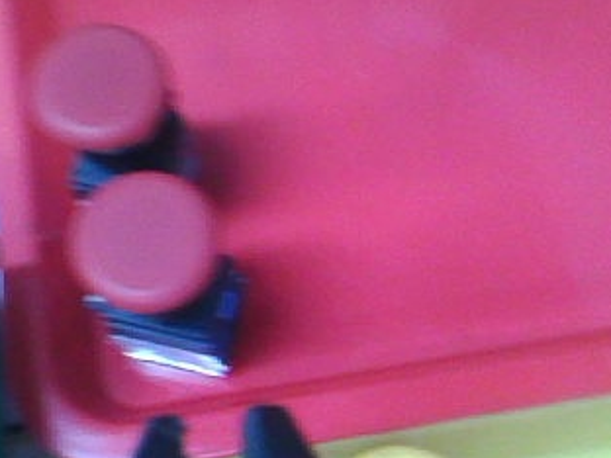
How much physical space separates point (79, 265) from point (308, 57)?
0.14 m

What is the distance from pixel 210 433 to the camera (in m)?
0.27

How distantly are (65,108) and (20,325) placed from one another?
7.0 cm

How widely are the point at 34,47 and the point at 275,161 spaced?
0.310 ft

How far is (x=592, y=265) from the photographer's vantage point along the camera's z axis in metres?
0.32

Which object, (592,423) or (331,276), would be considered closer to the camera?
(592,423)

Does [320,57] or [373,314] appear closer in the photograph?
[373,314]

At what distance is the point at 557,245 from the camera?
12.81 inches

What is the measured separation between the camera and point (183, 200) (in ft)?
0.80

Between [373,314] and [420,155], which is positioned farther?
[420,155]

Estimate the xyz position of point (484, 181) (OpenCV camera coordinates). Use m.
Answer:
(0.060, -0.016, 0.335)

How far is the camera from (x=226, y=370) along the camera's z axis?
0.30 metres

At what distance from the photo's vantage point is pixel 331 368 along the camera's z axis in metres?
0.31

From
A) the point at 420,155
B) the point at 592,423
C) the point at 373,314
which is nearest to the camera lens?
the point at 592,423

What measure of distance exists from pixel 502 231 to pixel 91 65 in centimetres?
14.8

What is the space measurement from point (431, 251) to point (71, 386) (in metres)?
0.12

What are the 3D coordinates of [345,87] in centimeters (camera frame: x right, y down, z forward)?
(1.4, -5.1, 34.9)

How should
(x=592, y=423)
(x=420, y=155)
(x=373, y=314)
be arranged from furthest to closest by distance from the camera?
(x=420, y=155) > (x=373, y=314) > (x=592, y=423)

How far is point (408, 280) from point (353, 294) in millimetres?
18

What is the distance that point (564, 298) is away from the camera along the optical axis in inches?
12.52

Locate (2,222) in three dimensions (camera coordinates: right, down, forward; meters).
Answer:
(-0.095, -0.002, 0.295)

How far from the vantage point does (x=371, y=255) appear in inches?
12.77

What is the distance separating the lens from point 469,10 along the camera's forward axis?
359mm
